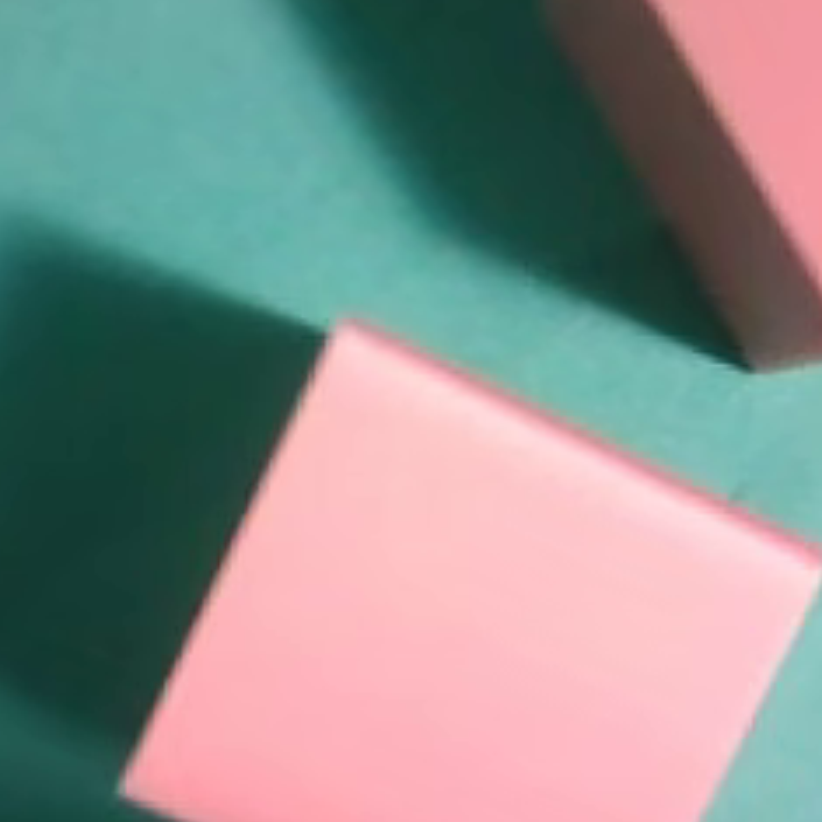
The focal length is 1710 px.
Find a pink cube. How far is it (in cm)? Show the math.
Pixel: (480, 662)
Edge pixels: (228, 553), (715, 782)
Apparent size = sqrt((715 - 228)^2 + (782 - 553)^2) = 538 px
Physical size: about 3.0 cm
Depth = focal length * physical size / apparent size = 1710 * 3.0 / 538 = 9.5 cm
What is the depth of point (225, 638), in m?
0.094
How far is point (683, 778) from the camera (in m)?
0.096
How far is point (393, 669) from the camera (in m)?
0.095
